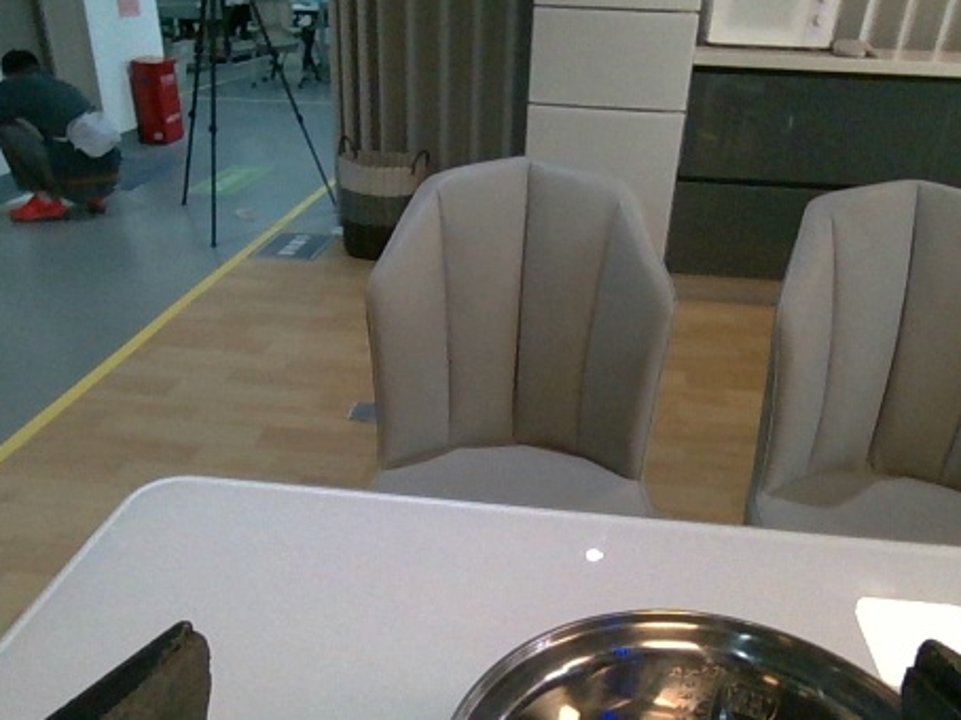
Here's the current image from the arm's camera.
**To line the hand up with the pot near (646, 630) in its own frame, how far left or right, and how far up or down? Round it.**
Go 3 inches to the right and 8 inches down.

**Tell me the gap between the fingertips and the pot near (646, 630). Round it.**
Around 14 inches, I'd say.

